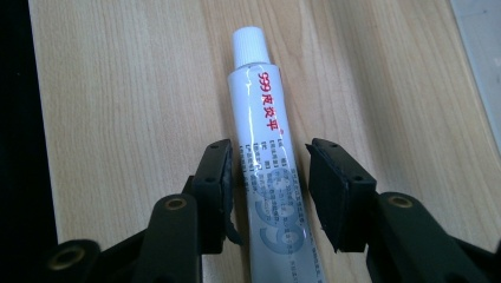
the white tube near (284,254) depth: 3.6 inches
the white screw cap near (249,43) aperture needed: 0.5 inches
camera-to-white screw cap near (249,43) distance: 4.1 inches
